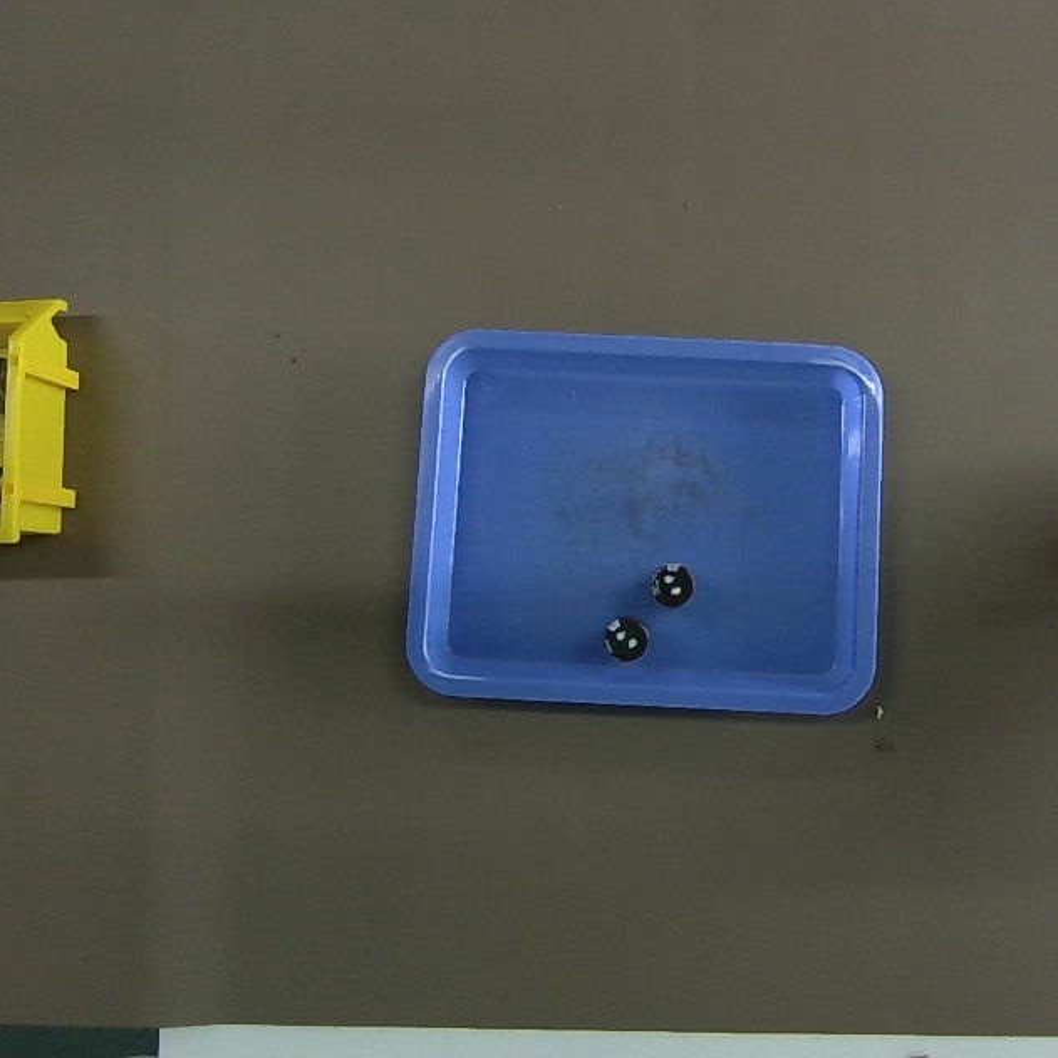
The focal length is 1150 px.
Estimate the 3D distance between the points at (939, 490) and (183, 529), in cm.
55.9
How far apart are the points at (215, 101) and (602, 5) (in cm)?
30.8
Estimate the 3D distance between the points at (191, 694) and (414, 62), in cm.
50.5
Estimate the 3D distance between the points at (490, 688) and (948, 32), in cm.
60.6
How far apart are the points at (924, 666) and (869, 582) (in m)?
0.08
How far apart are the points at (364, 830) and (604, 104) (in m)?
0.57
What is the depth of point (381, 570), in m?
0.85
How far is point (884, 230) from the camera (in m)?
0.88
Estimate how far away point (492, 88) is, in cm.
89.1
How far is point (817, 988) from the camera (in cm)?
81.4
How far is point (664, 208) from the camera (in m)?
0.88
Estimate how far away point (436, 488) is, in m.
0.83
